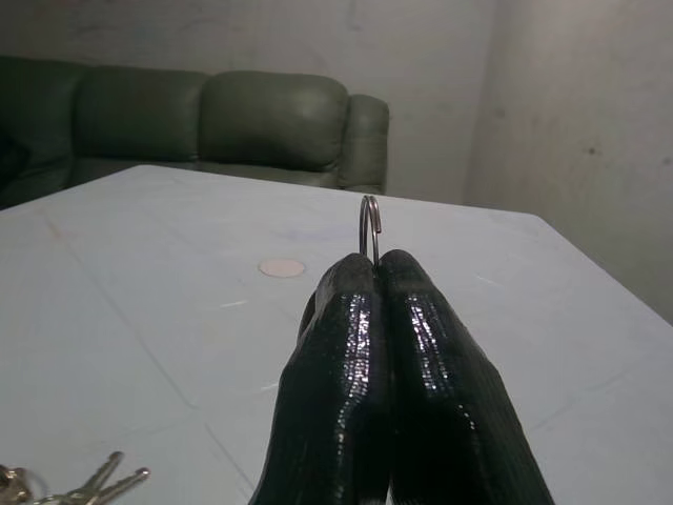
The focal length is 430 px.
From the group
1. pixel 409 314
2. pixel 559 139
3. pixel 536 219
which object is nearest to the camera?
pixel 409 314

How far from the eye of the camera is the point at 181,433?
0.23 m

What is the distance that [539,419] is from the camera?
0.27 meters

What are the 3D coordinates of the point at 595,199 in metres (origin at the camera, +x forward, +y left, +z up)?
(0.803, -0.487, 0.083)

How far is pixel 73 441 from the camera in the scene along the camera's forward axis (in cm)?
21.9

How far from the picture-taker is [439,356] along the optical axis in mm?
62

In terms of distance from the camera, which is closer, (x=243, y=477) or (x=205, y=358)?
(x=243, y=477)

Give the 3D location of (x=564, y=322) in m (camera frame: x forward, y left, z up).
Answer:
(0.395, -0.210, -0.073)

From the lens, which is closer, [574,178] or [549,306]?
[549,306]

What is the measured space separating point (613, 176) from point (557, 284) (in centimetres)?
41.7

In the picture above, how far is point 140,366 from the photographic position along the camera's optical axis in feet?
0.92

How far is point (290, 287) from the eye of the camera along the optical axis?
407 mm

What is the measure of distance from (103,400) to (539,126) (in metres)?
1.12

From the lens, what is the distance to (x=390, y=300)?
7.5 cm

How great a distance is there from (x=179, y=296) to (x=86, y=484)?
18.8cm

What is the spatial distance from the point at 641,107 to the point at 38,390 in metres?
0.91

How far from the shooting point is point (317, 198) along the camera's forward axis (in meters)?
0.82

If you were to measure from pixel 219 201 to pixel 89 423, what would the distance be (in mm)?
561

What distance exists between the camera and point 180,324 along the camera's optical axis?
0.33m

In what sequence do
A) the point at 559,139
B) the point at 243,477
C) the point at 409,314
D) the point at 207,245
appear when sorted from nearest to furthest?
the point at 409,314 < the point at 243,477 < the point at 207,245 < the point at 559,139

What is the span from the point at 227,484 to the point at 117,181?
0.77 m

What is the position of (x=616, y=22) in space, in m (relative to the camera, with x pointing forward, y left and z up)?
(0.797, -0.519, 0.408)

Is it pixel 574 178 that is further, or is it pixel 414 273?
pixel 574 178
